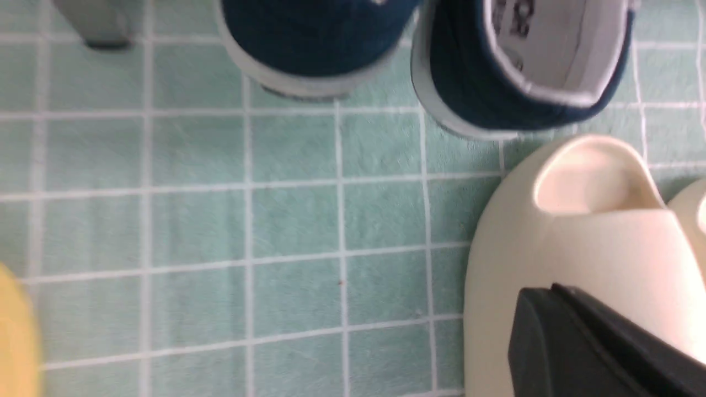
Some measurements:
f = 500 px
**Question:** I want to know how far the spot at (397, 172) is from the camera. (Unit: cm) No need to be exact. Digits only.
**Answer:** 27

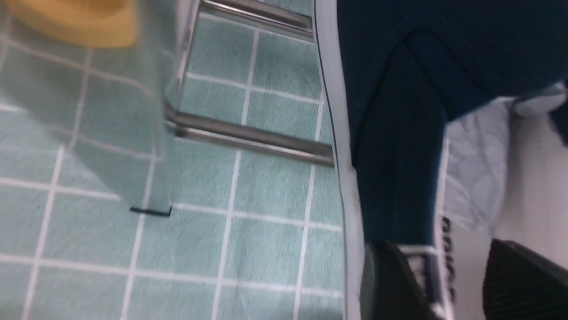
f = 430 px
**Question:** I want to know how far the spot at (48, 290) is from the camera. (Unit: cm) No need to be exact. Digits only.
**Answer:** 22

